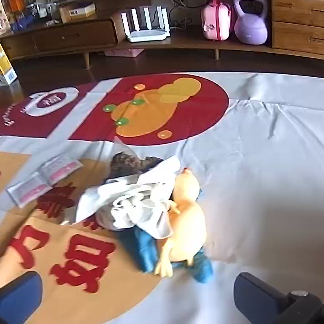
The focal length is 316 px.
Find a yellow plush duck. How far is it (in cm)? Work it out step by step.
Location: (185, 223)
Endpoints: (169, 221), (206, 231)
Size in the image = sqrt((206 - 169)**2 + (231 - 221)**2) = 38 px
Real size ~ 3.4 cm
Distance from the camera = focal length * real size / size in the image = 316 * 3.4 / 38 = 28.3 cm
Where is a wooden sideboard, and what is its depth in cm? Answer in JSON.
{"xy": [231, 24], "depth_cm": 138.9}
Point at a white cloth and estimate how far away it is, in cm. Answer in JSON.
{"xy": [134, 197], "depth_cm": 27.9}
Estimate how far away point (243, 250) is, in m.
0.28
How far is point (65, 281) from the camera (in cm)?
28.8
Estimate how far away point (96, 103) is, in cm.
51.2
